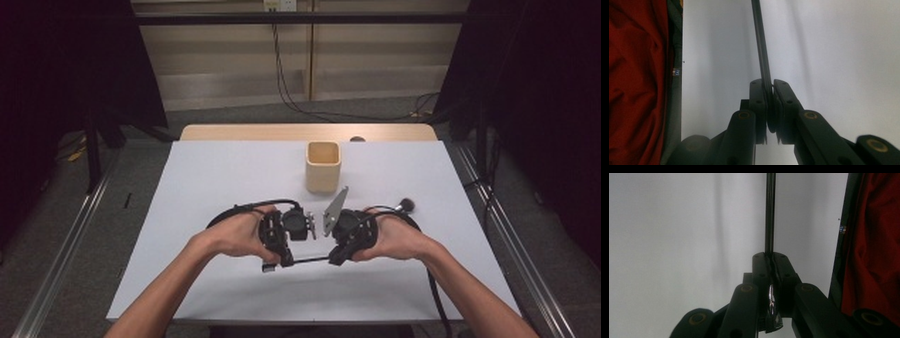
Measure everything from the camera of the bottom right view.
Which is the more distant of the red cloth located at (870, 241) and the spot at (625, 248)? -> red cloth located at (870, 241)
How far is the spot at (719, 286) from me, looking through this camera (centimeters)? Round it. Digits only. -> 16
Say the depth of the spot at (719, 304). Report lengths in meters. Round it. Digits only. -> 0.17
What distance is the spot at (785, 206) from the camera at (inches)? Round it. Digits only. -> 6
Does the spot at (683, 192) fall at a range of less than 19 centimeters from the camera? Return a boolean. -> true
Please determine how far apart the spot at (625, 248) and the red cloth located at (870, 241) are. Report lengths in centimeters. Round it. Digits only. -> 31
